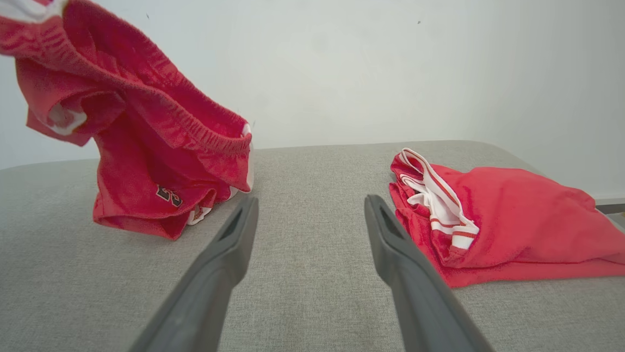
(1) What distance separates the spot at column 136, row 189 from the camera? [cm] Digits only.
Solution: 24
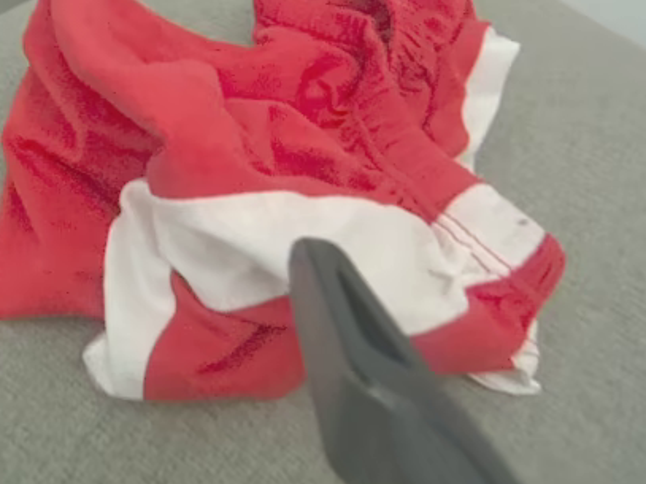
(2) What distance separates the spot at column 70, row 437 from the camera? [cm] Digits only.
Solution: 20
